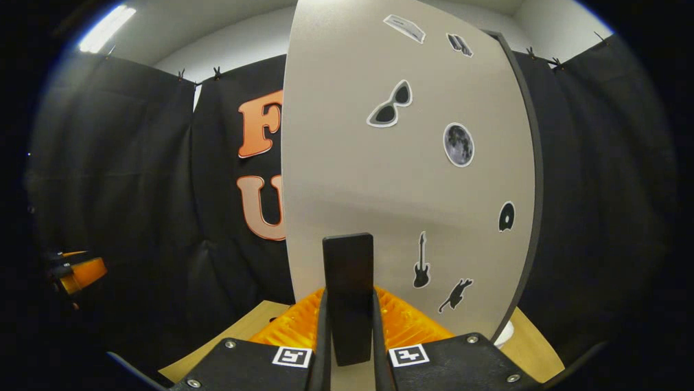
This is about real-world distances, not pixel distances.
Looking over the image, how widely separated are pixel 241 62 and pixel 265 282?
1.389m

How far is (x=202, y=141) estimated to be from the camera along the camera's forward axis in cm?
94.7

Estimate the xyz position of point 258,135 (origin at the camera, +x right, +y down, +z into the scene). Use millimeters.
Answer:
(-402, -305, 909)

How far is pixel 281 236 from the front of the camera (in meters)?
0.912

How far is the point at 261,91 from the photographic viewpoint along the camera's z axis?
2.950 ft

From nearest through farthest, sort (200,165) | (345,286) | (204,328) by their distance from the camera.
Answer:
1. (345,286)
2. (204,328)
3. (200,165)

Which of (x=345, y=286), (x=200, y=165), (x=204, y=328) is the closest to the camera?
(x=345, y=286)

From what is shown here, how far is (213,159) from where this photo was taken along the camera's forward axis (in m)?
0.948

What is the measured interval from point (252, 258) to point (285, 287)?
0.220 metres

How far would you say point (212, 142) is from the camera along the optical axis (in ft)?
3.107

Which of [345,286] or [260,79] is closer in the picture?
[345,286]

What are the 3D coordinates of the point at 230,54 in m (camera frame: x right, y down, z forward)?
(-0.723, -0.984, 0.954)

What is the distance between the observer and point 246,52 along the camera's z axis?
0.952 metres

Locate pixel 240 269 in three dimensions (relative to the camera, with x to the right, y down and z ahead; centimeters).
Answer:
(-53.8, 43.0, 96.8)

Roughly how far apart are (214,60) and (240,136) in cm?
75.3

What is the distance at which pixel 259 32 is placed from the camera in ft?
3.075

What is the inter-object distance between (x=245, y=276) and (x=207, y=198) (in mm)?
485

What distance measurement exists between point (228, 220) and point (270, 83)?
30.86 inches

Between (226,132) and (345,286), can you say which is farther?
(226,132)

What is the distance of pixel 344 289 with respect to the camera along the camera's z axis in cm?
12.8

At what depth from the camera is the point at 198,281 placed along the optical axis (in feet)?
2.590

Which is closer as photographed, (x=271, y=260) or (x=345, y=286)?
(x=345, y=286)

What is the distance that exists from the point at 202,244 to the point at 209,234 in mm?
70
